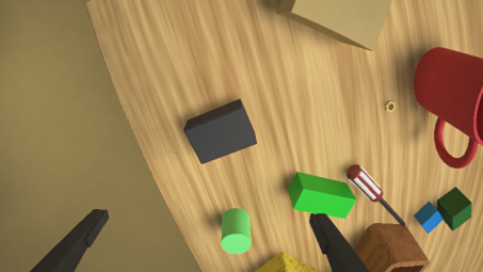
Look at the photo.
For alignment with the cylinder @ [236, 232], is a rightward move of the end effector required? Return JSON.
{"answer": true}
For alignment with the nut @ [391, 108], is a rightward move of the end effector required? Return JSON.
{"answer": true}
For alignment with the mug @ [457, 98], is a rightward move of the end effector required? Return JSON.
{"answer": true}
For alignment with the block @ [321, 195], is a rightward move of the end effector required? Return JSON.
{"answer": true}
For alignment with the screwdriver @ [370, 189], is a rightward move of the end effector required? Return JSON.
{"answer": true}
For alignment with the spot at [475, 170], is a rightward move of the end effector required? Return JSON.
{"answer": true}
